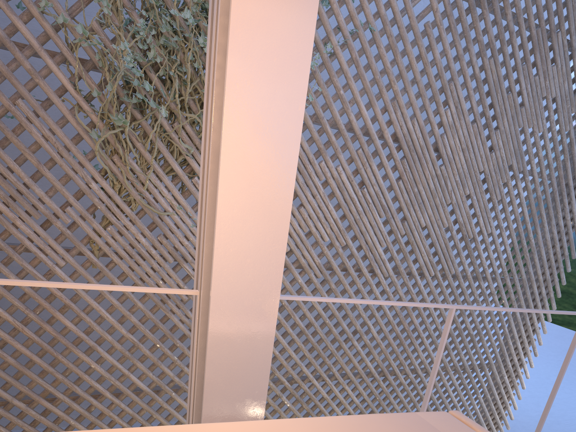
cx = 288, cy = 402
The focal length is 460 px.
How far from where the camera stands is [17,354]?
2.29 meters

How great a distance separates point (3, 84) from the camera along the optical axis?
2.90 meters

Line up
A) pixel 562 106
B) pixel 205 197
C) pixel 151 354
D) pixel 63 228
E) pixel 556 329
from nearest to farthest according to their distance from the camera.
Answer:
pixel 205 197
pixel 63 228
pixel 151 354
pixel 562 106
pixel 556 329

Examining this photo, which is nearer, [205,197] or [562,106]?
[205,197]

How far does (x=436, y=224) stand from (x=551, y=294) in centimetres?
163

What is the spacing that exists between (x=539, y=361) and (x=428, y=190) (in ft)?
20.9

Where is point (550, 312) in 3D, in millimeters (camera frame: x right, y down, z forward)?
(821, -281, 1449)

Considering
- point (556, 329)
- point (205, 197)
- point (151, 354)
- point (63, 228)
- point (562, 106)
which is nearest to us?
point (205, 197)

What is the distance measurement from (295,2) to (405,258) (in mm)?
2511

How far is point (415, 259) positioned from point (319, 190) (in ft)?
3.19

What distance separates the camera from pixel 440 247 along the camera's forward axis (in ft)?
10.6

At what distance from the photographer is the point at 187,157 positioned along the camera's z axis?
223cm

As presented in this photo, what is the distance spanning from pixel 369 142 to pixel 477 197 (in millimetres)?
970

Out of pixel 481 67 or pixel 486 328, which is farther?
pixel 486 328

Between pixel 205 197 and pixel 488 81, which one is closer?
pixel 205 197

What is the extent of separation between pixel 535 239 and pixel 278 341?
93.6 inches

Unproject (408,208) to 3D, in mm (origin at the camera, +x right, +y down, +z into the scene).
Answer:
(769, -1237, 2964)

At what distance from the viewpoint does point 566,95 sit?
3167 millimetres

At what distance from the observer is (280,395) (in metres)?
3.11

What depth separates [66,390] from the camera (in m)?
2.49

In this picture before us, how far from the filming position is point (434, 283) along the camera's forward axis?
4.79 metres

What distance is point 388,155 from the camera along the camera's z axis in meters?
2.80

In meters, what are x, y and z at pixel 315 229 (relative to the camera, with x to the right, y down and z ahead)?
(0.16, -1.01, 2.71)
